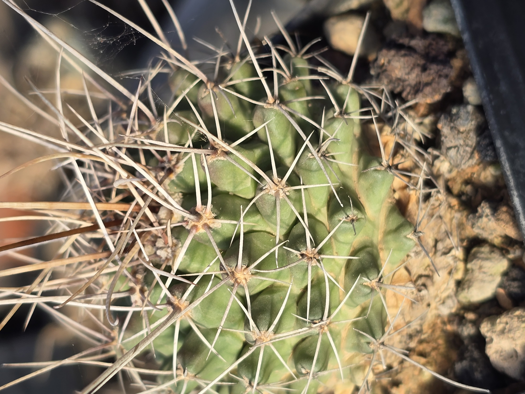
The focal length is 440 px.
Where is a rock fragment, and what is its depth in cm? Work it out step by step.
Pixel: (415, 68)
Opposite edges: (373, 63), (452, 71)
Size in pixels = √((452 − 373)² + (71 − 63)²) = 79 px
Actual size ≈ 1.2 cm
Distance = focal length × actual size / size in pixels = 440 × 1.2 / 79 = 6.7 cm
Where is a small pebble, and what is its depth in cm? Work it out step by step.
Pixel: (350, 35)
Opposite edges: (324, 22), (378, 49)
Size in pixels = √((378 − 324)² + (49 − 22)²) = 60 px
Actual size ≈ 1.0 cm
Distance = focal length × actual size / size in pixels = 440 × 1.0 / 60 = 7.3 cm
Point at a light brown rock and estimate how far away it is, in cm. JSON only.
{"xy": [482, 275], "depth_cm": 6.0}
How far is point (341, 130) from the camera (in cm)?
5.6
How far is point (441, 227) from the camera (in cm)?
6.4
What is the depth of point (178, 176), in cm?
5.6
